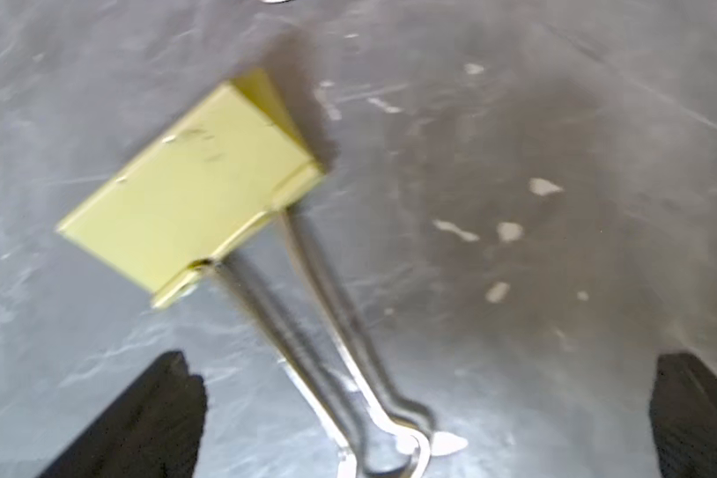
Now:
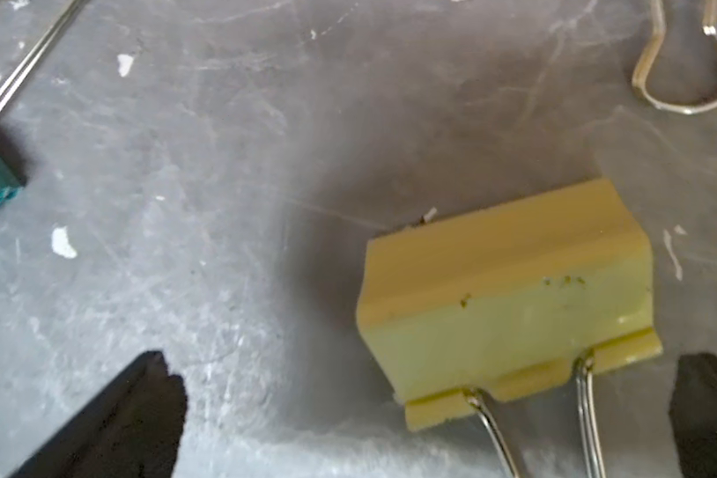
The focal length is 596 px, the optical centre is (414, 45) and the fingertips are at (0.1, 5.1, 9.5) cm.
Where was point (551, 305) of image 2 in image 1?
[197, 160]
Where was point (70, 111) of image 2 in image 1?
out of view
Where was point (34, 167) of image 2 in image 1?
out of view
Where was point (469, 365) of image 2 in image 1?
[185, 244]
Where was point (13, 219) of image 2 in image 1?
out of view
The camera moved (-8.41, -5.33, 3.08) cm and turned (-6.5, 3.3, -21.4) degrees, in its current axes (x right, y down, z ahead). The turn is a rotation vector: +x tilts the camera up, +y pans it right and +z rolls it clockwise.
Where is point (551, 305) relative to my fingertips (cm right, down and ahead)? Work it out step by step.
In image 1: (197, 160)
Lens distortion: small
Corrected for the turn = (197, 160) rotated by (6.5, -3.3, 21.4) degrees = (145, 0)
Disparity in x = 145 - 551 = -406 px
Pixels from centre = 145 - 414 = -269 px
Depth = (focal length * move right - pixels from centre * move ahead) / disparity = (596 * (-8.41) - (-269) * 3.08) / (-406) = (-5012.36 - (-828.52)) / (-406) = -4183.84 / (-406) = 10.3 cm
Right of the camera ≈ 2.4 cm
Down from the camera ≈ 4.2 cm
Offset = (right, down, depth) - fingertips = (2.4, 4.2, 10.3) - (0.1, 5.1, 9.5) = (2.3, -0.9, 0.8) cm
Would closing now pinch that exact spot? maybe
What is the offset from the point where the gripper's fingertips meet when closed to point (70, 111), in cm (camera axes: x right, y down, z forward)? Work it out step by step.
In image 1: out of view, so can't triangulate
Depth by eye ≈ 12.9 cm
Right of the camera = (x - centre x) * depth / focal length = (70 - 414) * 12.9 / 596 = -7.4 cm
Down from the camera = (y - centre y) * depth / focal length = (111 - 45) * 12.9 / 596 = 1.4 cm
Offset = (right, down, depth) - fingertips = (-7.4, 1.4, 12.9) - (0.1, 5.1, 9.5) = (-7.5, -3.7, 3.4) cm
Would closing now pinch that exact spot? no
